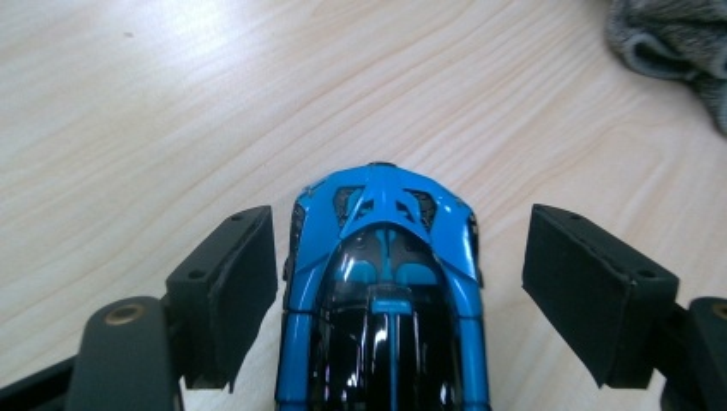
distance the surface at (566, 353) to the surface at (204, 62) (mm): 212
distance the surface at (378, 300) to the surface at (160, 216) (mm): 106
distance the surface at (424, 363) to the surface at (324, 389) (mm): 25
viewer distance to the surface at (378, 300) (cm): 9.5
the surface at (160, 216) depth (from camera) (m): 0.152
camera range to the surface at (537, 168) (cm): 17.9
